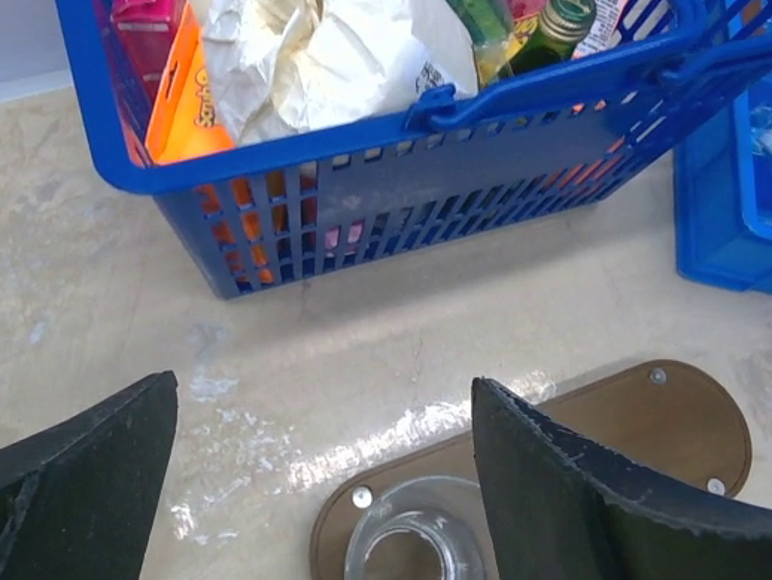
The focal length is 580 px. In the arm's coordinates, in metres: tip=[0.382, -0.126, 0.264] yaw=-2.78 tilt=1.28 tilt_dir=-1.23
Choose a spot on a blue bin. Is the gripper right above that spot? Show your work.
Blue bin: pixel (438, 172)
Where the gripper would land: (308, 498)
Error right in the picture ≈ 0.064 m
Error up in the picture ≈ 0.155 m
Picture right, in the arm's axes = (cos(yaw), sin(yaw)) = (cos(-2.78), sin(-2.78)) = (-0.935, -0.354)
Picture up, in the arm's axes = (-sin(yaw), cos(yaw)) = (0.354, -0.935)
Move = error right × picture right + error up × picture up = 0.064 × (-0.935, -0.354) + 0.155 × (0.354, -0.935) = (-0.005, -0.168) m
Target = tip + move = (0.382, -0.126) + (-0.005, -0.168) = (0.377, -0.294) m
Distance to move = √((-0.005)² + (-0.168)²) = 0.168 m
Lined up (within 0.02 m)? 0.168 ≥ 0.02, so no
